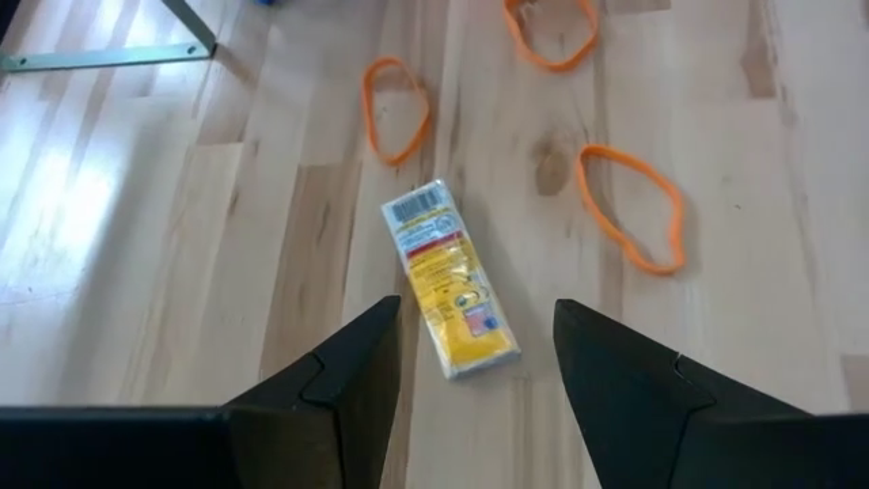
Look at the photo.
Once the picture is rotated 180 degrees, which would have the smaller top-origin y pixel value, the yellow packet seen at (463, 313) or the barcode label seen at (424, 201)?
the yellow packet
Which of the yellow packet seen at (463, 313) or the barcode label seen at (424, 201) has the larger y coordinate if y increases downward in the image?
the yellow packet
